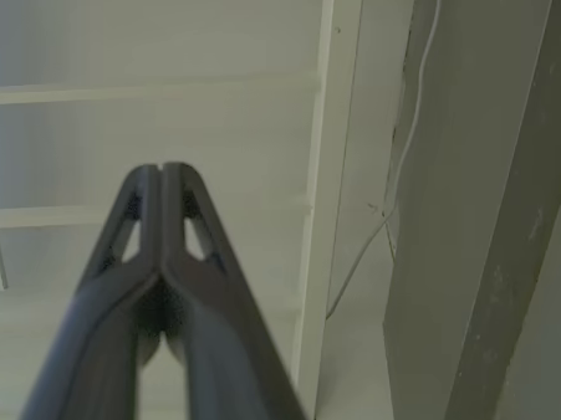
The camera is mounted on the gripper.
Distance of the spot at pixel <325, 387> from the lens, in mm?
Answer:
1177 millimeters
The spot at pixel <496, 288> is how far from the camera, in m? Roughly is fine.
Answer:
0.87 meters
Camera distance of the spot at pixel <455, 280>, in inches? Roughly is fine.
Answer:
35 inches
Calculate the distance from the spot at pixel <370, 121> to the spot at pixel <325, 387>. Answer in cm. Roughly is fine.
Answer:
48 centimeters
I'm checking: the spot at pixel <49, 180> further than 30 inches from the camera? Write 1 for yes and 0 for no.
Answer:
1
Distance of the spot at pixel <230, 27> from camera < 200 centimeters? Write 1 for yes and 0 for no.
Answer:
1
